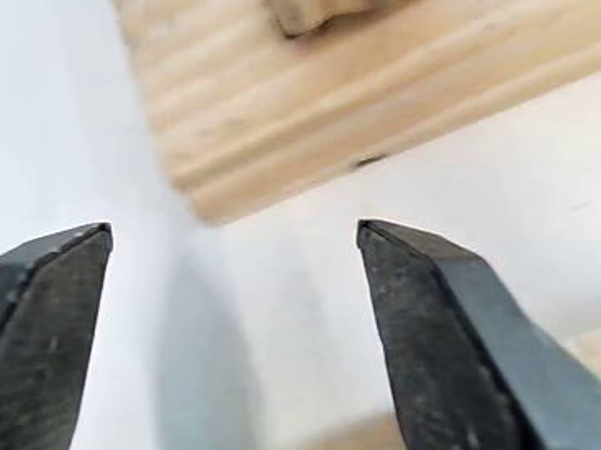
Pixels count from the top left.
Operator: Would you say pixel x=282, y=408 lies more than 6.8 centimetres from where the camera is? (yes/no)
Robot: Yes.
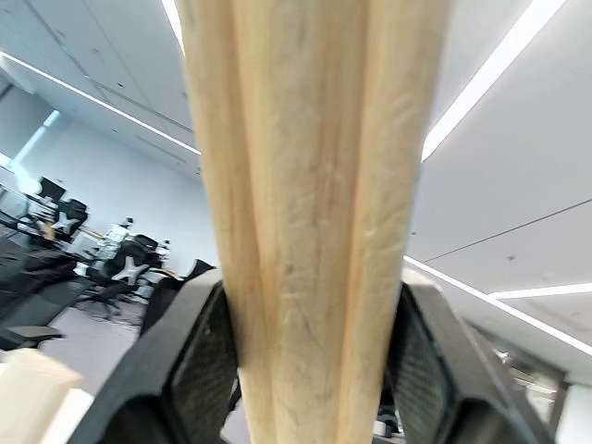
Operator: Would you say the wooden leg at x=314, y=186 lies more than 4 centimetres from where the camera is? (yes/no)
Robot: Yes.
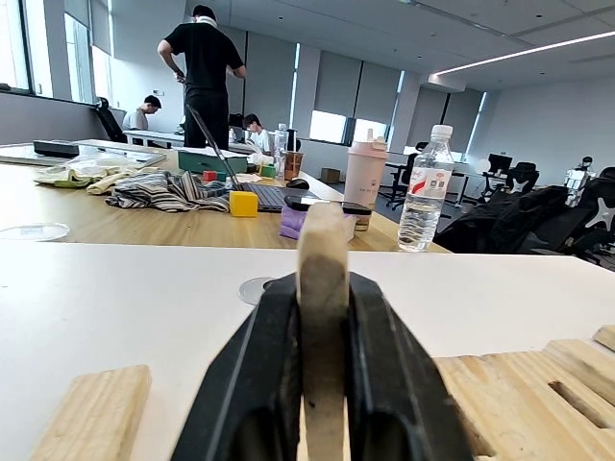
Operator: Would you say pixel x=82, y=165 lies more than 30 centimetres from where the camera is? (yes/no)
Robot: Yes.
